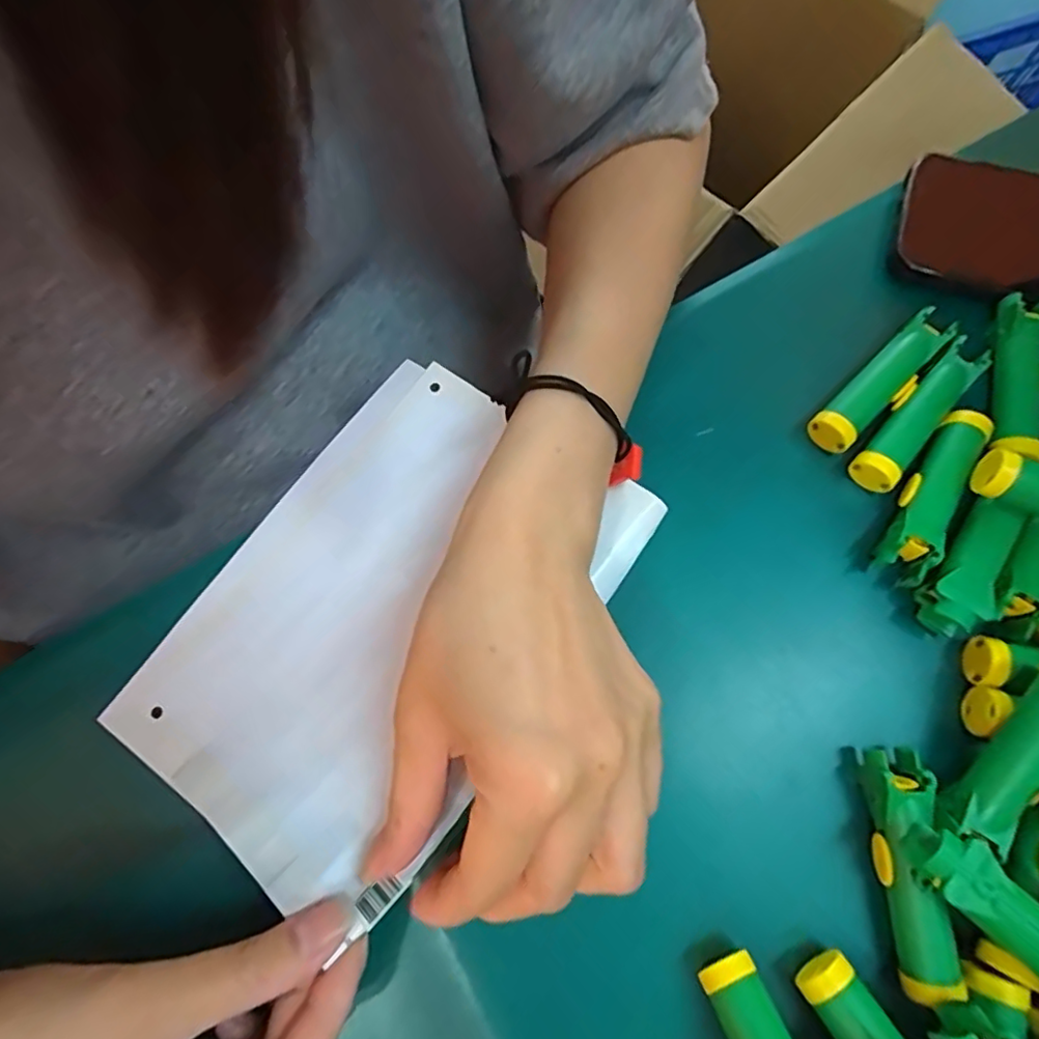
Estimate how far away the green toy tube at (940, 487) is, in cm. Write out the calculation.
Opposite edges: (978, 412), (901, 582)
Physical span ≈ 8.0 cm
Span in the image = √((978 − 901)² + (582 − 412)²) = 187 px
Focal length ≈ 600 px
Depth = focal length × physical span / span in the image = 600 × 8.0 / 187 = 25.7 cm
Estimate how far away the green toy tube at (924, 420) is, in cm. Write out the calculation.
Opposite edges: (987, 353), (872, 492)
Physical span ≈ 8.0 cm
Span in the image = √((987 − 872)² + (492 − 353)²) = 180 px
Depth = focal length × physical span / span in the image = 600 × 8.0 / 180 = 26.7 cm
